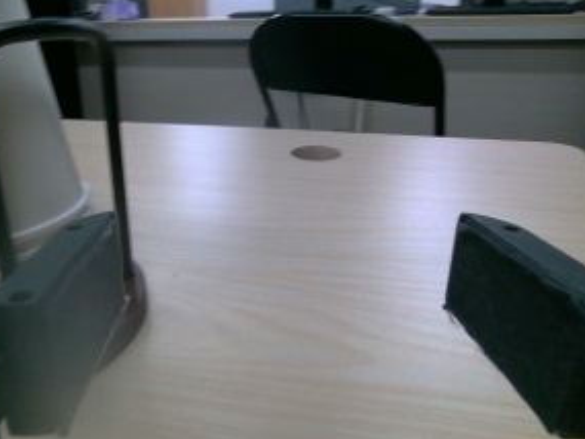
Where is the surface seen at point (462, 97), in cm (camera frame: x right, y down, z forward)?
(55.3, -40.2, 151.8)

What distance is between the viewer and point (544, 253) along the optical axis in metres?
0.081

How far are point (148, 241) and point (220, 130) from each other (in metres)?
0.271

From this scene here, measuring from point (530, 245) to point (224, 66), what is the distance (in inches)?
63.55

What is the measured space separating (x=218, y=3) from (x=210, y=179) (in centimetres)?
426.4

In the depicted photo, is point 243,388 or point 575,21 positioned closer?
point 243,388

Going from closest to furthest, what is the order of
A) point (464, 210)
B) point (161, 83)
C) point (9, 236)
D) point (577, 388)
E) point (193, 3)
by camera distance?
1. point (577, 388)
2. point (9, 236)
3. point (464, 210)
4. point (161, 83)
5. point (193, 3)

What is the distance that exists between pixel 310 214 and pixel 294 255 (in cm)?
5.8

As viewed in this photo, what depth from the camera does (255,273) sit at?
24.6 cm

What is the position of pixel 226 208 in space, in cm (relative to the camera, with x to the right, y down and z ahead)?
(-4.8, -0.8, 32.3)

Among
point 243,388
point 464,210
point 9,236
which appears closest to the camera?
point 9,236

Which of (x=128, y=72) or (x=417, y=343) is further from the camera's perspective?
(x=128, y=72)

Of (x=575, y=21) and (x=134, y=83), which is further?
(x=134, y=83)

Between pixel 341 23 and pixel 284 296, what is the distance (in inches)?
30.32

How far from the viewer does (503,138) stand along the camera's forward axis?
1.549 metres

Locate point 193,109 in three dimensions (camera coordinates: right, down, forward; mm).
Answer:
(-376, -417, 1658)

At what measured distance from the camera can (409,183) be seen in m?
0.375

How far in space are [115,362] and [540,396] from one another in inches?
6.19

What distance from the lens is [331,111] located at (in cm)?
157.8

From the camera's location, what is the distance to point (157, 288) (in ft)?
0.755

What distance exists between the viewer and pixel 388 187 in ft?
1.196

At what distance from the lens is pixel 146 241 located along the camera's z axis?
276mm

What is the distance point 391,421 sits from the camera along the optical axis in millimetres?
160
